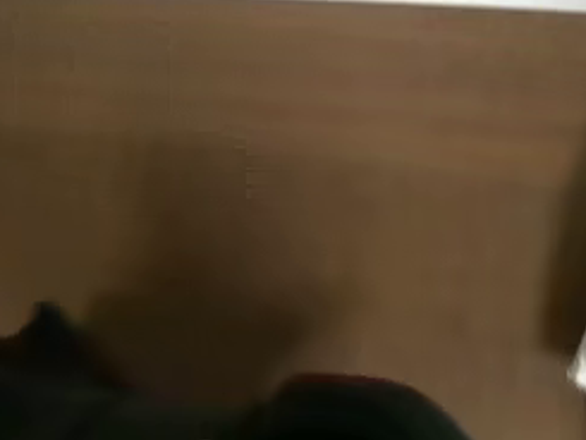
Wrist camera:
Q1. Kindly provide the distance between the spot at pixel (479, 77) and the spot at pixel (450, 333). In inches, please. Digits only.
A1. 8.1

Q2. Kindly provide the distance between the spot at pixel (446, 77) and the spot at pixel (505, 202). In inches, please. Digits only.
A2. 4.5

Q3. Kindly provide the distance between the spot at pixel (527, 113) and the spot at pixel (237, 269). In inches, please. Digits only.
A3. 9.6

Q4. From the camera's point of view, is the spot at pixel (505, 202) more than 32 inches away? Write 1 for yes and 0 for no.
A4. 0

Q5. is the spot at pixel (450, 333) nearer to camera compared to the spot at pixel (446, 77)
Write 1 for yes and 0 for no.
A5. 1

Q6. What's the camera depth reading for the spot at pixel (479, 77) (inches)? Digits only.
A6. 23.9

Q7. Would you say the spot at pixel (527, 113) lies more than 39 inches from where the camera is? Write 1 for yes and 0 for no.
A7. 0

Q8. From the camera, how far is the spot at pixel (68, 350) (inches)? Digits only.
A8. 22.1

